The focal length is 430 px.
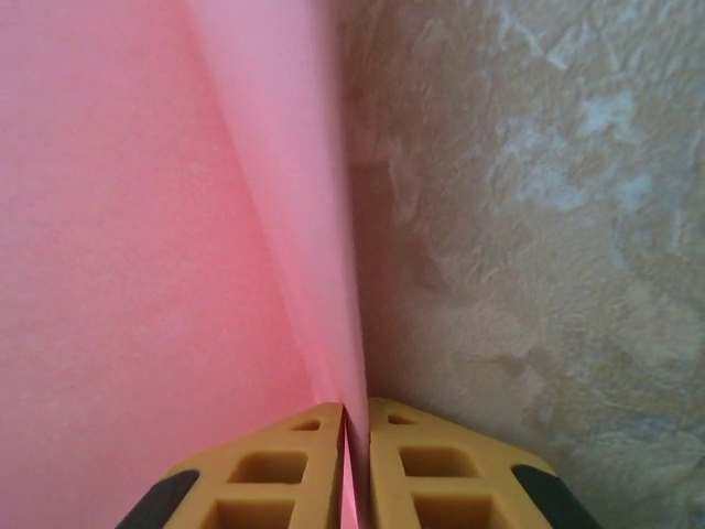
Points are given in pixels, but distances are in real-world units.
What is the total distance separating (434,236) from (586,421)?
37mm

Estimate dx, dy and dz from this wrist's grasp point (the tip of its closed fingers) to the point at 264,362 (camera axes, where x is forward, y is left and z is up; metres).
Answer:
(0.011, 0.021, 0.010)

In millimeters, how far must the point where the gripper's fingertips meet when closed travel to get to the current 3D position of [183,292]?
50

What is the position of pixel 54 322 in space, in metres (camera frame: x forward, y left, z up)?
(0.111, 0.076, -0.016)

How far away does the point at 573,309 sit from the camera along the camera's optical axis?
0.202ft

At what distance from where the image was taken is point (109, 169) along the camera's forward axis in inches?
3.90

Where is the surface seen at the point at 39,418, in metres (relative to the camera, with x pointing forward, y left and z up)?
(0.116, 0.085, -0.043)

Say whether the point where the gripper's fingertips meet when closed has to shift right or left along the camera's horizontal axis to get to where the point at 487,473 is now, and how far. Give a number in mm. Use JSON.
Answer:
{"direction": "right", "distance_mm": 19}

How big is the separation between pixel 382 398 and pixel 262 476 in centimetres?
2.9

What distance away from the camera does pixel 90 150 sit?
0.324ft

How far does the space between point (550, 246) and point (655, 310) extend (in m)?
0.015

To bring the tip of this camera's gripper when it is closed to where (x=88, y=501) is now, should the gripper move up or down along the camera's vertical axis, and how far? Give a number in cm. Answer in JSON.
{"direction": "down", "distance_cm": 3.4}

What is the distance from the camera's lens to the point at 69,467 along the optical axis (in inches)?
4.66

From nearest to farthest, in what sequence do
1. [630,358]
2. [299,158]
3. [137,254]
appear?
[630,358]
[299,158]
[137,254]

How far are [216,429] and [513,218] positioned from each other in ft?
0.296

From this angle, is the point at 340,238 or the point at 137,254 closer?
the point at 340,238

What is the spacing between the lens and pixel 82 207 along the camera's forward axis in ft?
0.335

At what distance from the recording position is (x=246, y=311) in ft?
0.338

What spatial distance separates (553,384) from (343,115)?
2.29 inches

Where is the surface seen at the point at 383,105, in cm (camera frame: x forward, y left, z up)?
(7.4, -0.6, 2.7)

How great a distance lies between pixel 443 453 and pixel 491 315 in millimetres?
24

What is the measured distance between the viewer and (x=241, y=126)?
0.298 feet

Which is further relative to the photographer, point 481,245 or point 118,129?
point 118,129

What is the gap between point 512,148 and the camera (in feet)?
0.202

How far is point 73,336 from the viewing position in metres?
0.111

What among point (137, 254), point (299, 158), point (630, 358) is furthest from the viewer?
point (137, 254)

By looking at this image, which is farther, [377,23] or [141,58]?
[141,58]
